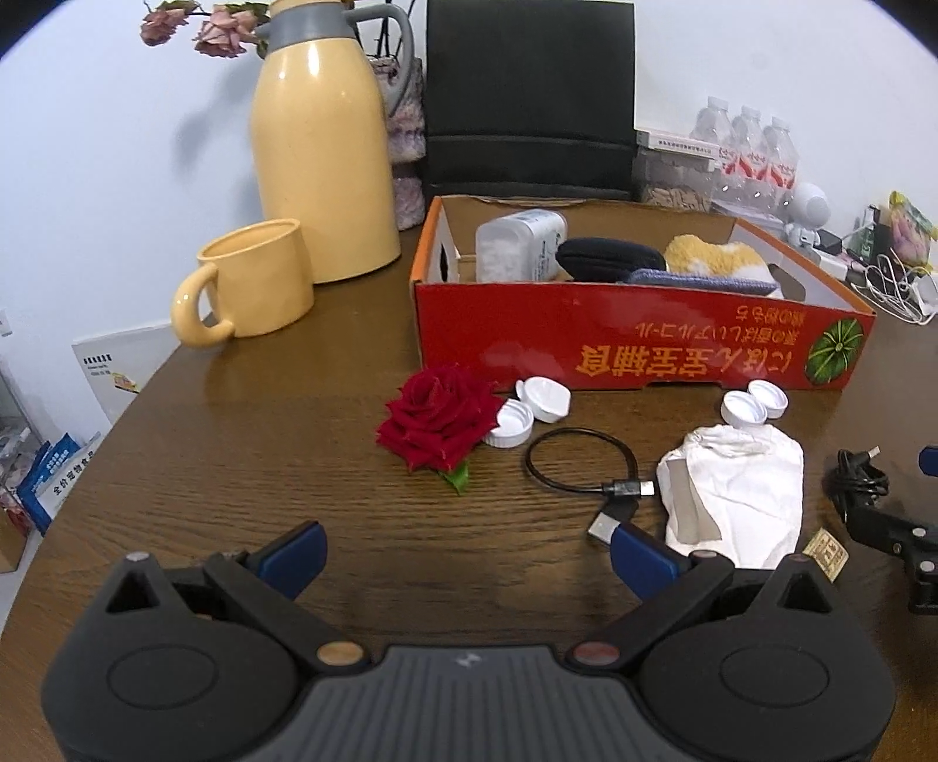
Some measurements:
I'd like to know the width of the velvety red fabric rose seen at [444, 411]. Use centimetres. Around 5 centimetres, I'd say.
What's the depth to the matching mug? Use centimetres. 30 centimetres.
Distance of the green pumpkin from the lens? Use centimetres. It's about 22 centimetres away.
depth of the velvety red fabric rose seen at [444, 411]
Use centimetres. Somewhere near 20 centimetres.
